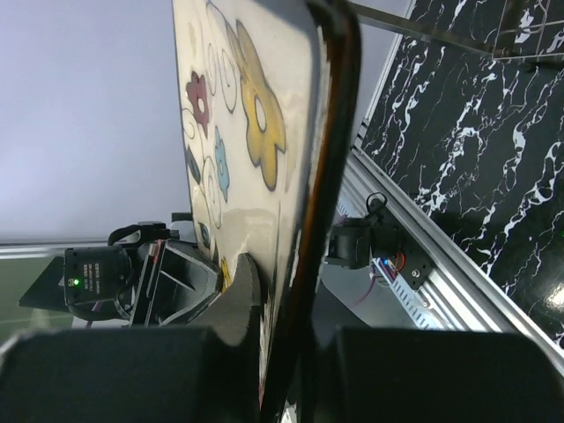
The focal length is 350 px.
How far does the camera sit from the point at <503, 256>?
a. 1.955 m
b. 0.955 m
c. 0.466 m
c
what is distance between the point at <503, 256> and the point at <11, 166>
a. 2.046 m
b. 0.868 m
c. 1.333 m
b
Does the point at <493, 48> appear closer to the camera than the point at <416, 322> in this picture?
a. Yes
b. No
a
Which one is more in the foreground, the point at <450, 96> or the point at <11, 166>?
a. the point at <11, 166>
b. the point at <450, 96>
b
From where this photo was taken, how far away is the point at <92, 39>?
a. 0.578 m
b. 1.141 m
a
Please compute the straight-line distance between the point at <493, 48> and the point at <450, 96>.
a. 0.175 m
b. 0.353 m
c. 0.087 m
c
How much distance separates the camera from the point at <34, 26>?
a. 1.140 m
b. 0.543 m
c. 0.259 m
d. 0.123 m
b
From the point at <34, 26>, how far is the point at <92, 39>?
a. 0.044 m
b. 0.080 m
b
